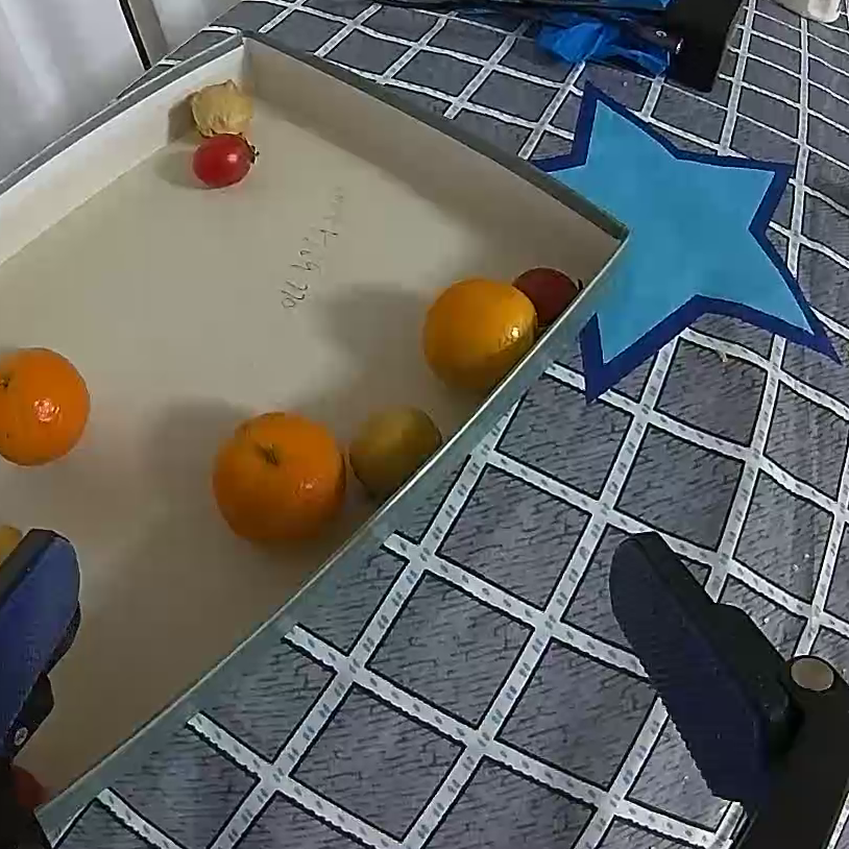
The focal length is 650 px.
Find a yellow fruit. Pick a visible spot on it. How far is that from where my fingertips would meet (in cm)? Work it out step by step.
Where the fingertips would meet: pixel (347, 528), depth ≈ 12.9 cm
Yellow fruit: pixel (395, 439), depth ≈ 17.5 cm
Forward = object depth - fingertip depth = 17.5 - 12.9 = 4.6 cm
Right of the fingertips ≈ 1.4 cm
Down from the fingertips ≈ -1.2 cm
Straight-line distance = sqrt(forward^2 + right^2 + down^2) = sqrt(4.6^2 + 1.4^2 + (-1.2)^2) = 5.0 cm
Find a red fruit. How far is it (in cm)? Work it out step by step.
Location: (221, 162)
Opposite edges: (198, 179), (247, 140)
Size in pixels = sqrt((247 - 198)^2 + (179 - 140)^2) = 63 px
Physical size ≈ 2.7 cm
Distance from the camera = focal length * physical size / size in pixels = 650 * 2.7 / 63 = 27.9 cm
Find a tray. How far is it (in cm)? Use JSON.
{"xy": [285, 289], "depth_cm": 23.5}
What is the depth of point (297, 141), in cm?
27.9
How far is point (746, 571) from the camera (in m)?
0.163
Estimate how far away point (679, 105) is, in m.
0.279
